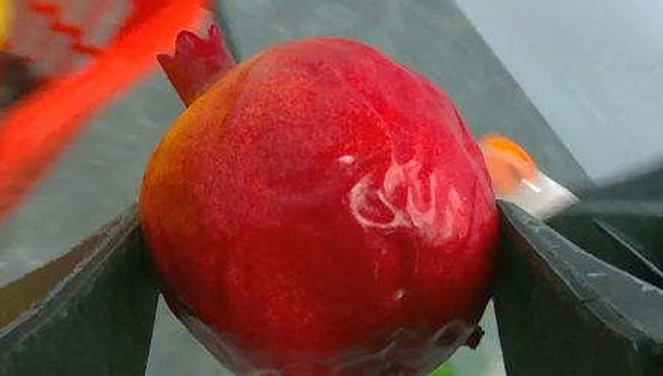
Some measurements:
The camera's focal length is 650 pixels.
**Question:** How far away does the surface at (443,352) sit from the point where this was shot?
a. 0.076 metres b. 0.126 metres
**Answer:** b. 0.126 metres

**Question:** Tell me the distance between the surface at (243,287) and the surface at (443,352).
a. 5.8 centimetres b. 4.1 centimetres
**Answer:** b. 4.1 centimetres

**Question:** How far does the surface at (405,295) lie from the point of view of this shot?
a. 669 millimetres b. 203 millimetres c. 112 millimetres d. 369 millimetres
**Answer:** c. 112 millimetres

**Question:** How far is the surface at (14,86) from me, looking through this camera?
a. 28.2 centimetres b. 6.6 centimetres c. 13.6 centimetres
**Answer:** a. 28.2 centimetres

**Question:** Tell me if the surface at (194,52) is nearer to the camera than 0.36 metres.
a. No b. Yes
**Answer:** b. Yes

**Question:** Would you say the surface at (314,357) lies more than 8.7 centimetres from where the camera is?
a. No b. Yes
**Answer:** b. Yes

